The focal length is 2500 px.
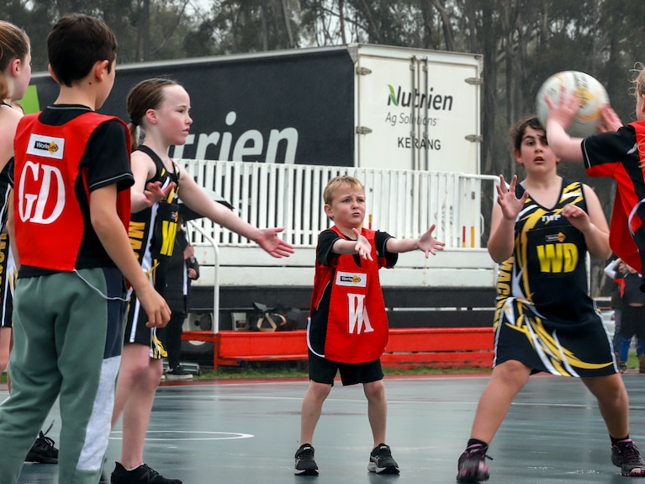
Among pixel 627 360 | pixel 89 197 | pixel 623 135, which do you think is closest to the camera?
pixel 89 197

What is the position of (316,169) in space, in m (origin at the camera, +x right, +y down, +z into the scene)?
(-0.09, -1.05, 36.25)

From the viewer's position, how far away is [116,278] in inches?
334

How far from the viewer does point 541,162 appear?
43.6 ft

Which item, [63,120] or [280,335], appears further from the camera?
[280,335]

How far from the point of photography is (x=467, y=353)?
37.6m

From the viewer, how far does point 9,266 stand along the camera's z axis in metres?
11.5

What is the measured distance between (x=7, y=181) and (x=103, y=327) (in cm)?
231

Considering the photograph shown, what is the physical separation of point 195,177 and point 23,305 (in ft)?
86.7

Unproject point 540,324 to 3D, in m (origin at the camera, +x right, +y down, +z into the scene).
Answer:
(1.12, 0.42, 12.82)

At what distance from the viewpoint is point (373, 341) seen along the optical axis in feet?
45.0

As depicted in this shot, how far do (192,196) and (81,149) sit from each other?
3.67 m

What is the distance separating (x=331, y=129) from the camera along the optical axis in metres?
39.7

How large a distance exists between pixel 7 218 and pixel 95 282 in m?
2.43

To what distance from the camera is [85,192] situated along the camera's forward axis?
27.6 ft

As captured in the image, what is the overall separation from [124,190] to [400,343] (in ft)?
91.1

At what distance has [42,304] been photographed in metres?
8.29

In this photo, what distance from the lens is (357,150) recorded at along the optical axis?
38.8 metres

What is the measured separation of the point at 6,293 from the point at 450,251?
27.5 metres

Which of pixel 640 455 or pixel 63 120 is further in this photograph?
pixel 640 455

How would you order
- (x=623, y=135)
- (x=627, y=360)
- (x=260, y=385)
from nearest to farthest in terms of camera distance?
1. (x=623, y=135)
2. (x=260, y=385)
3. (x=627, y=360)

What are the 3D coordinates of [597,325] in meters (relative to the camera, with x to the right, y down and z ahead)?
(1.43, 0.43, 12.99)
